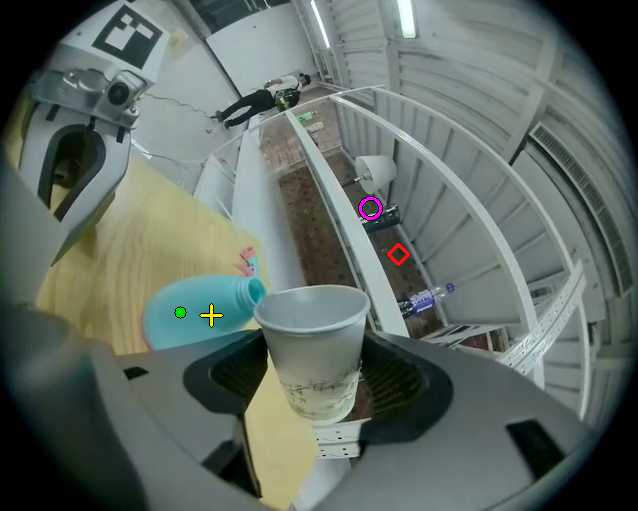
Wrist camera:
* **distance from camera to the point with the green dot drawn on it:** 0.090 meters
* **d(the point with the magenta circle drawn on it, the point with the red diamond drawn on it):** 0.448 meters
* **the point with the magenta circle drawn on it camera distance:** 1.179 meters
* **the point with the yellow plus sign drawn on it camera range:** 0.095 meters
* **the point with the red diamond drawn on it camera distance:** 0.983 meters
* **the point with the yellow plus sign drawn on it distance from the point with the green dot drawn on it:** 0.028 meters
